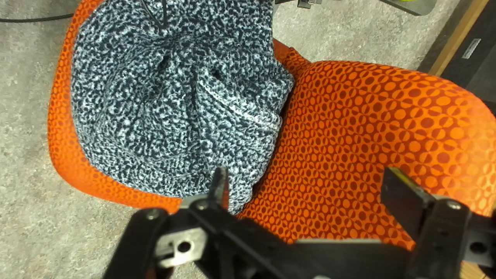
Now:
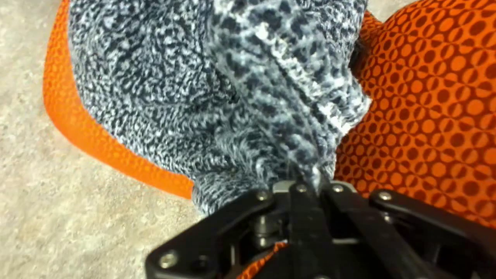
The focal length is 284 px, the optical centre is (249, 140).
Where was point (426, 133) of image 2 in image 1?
[330, 153]
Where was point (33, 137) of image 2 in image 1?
[23, 184]
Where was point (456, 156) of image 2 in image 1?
[344, 167]
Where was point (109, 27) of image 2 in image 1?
[113, 113]
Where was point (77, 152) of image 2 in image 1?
[68, 189]
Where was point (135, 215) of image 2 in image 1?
hidden
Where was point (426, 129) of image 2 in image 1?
[329, 151]
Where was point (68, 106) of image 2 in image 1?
[76, 164]
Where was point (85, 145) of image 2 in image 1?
[94, 190]
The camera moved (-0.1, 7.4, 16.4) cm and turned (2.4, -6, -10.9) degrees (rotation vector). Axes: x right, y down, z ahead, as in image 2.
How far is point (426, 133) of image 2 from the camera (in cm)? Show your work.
Same point in image 1: (330, 153)
Lens distortion: small
With the camera's turn undone = (330, 153) rotated by (-2.4, 6, 10.9) degrees = (358, 184)
Disparity in x = 358 - 426 = -68 px
Pixels from centre = 358 - 249 = 109 px
Depth = (focal length * move right - pixels from centre * move ahead) / disparity = (284 * (-0.1) - 109 * 16.4) / (-68) = (-28.4 - 1787.6) / (-68) = -1816 / (-68) = 26.7 cm
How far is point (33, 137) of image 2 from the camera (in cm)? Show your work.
Same point in image 1: (23, 184)
Lens distortion: small
With the camera's turn undone = (23, 184) rotated by (-2.4, 6, 10.9) degrees = (62, 155)
Disparity in x = 62 - 33 = 29 px
Pixels from centre = 62 - 249 = -187 px
Depth = (focal length * move right - pixels from centre * move ahead) / disparity = (284 * (-0.1) - (-187) * 16.4) / 29 = (-28.4 - (-3066.8)) / 29 = 3038.4 / 29 = 104.8 cm
